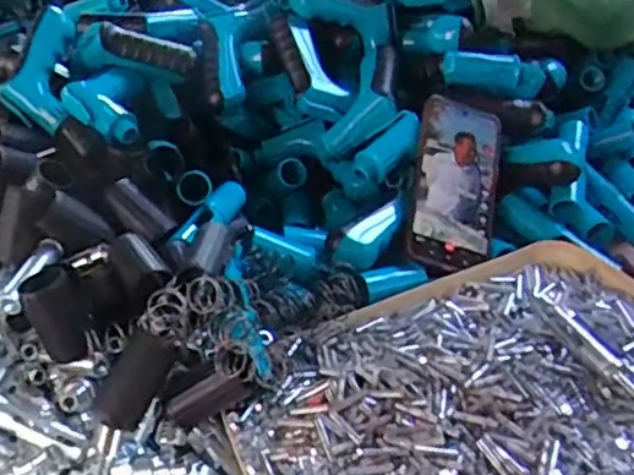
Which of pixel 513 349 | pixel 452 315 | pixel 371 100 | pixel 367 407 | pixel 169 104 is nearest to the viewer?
pixel 367 407

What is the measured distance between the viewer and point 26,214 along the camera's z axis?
570 millimetres

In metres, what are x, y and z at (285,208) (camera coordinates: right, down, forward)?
(-0.032, -0.030, 0.723)

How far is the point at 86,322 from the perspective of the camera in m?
0.491

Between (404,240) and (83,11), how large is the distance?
0.472 m

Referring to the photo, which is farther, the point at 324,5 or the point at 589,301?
the point at 324,5

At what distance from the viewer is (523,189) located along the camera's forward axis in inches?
27.52

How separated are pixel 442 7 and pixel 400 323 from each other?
380 millimetres

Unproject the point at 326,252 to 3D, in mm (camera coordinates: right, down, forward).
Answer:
(8, 13, 599)

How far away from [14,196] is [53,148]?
4.79 inches

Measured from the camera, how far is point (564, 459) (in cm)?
45.5

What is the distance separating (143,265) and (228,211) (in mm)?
150

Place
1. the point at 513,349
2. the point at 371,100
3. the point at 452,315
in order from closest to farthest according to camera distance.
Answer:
the point at 513,349, the point at 452,315, the point at 371,100

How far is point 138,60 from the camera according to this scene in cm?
70.9

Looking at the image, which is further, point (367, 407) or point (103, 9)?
point (103, 9)

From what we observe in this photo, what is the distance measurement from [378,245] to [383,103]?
5.64 inches

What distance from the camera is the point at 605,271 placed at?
60.4cm

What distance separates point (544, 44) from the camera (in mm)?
806

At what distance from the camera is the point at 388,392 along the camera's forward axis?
473mm

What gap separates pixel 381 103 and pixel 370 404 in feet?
0.990

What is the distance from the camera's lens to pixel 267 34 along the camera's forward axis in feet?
2.396

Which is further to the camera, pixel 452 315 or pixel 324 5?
pixel 324 5

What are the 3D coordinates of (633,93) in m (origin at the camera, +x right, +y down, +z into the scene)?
(0.364, -0.166, 0.807)
